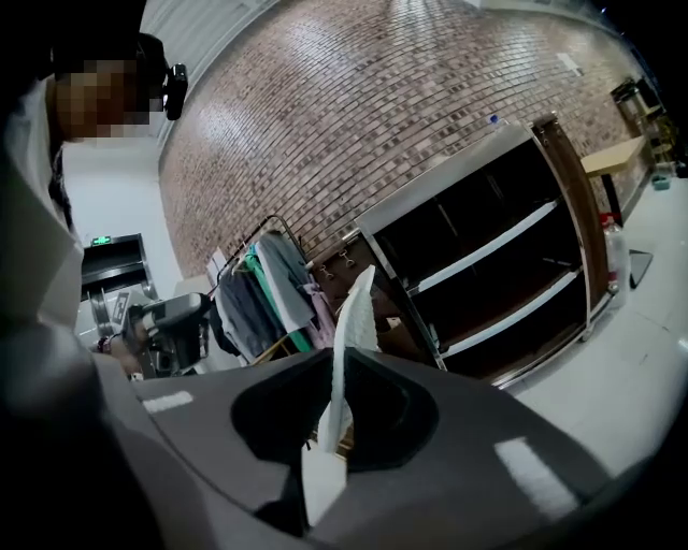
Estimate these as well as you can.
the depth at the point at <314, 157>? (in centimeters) approximately 101.1 centimeters
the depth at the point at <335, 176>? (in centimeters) approximately 100.0 centimeters
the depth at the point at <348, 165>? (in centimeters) approximately 95.8 centimeters
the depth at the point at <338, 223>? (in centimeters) approximately 107.1 centimeters
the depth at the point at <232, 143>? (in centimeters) approximately 121.2 centimeters
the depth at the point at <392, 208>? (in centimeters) approximately 48.8 centimeters
